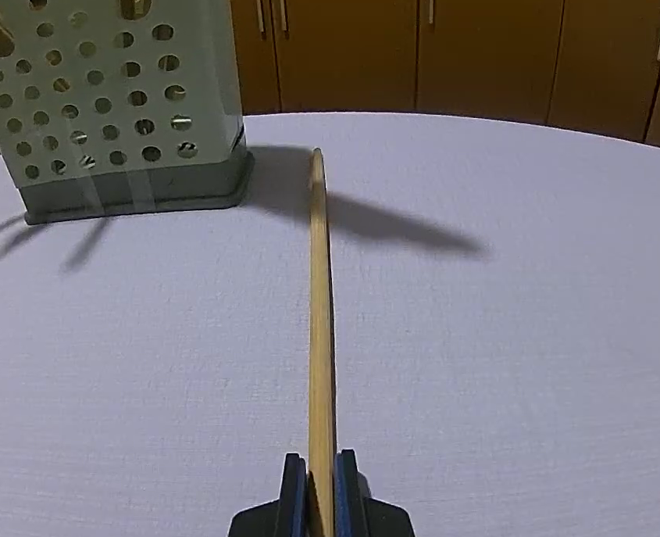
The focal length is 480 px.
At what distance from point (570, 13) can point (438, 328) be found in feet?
4.583

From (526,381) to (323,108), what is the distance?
1.310 meters

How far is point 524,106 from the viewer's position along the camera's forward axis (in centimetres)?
133.9

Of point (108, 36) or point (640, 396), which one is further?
point (108, 36)

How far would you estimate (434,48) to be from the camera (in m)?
1.237

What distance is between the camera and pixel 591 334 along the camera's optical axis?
6.61 inches

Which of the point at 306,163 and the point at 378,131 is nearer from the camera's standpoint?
the point at 306,163

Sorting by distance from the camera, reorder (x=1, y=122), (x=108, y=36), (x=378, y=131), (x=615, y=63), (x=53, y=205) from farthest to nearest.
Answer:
(x=615, y=63), (x=378, y=131), (x=53, y=205), (x=1, y=122), (x=108, y=36)

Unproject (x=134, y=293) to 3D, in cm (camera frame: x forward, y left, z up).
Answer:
(19.2, 8.2, -0.9)

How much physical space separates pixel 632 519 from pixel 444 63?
1.354m

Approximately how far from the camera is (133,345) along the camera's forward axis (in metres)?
0.170

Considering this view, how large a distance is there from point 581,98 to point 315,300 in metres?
1.486

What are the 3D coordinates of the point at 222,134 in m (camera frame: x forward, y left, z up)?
(0.217, 0.049, 0.064)

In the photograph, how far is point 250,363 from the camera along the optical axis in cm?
16.2

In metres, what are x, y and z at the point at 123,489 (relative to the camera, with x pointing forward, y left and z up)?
(0.125, 0.063, -0.065)

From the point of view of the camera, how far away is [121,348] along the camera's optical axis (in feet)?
0.556

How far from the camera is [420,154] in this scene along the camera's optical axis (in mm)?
274

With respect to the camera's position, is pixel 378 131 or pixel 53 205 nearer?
pixel 53 205

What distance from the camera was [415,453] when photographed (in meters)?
0.134

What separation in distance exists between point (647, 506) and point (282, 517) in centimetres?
11.5

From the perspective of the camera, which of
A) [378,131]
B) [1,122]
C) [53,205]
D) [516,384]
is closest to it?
[516,384]

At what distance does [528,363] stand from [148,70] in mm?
196

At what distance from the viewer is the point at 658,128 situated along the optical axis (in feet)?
4.383
